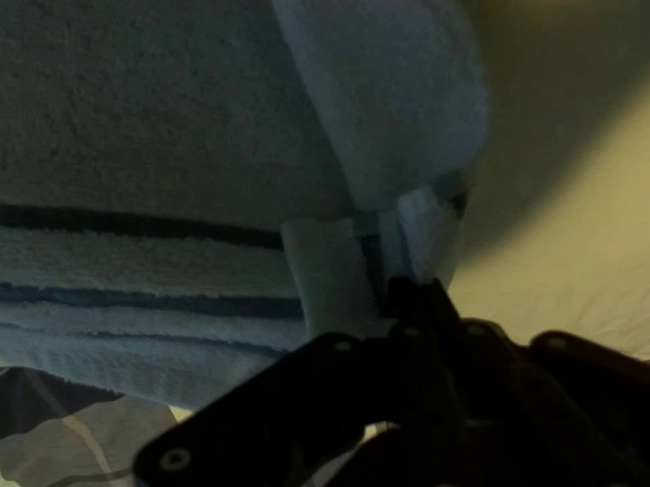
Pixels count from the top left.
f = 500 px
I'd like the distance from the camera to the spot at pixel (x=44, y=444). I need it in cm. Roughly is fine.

About 39 cm

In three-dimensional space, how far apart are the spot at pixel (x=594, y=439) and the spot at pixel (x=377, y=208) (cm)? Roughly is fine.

About 11 cm

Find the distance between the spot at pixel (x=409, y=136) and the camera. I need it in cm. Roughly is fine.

About 17 cm

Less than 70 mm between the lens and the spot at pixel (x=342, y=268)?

Nope

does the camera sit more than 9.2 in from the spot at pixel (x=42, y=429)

Yep

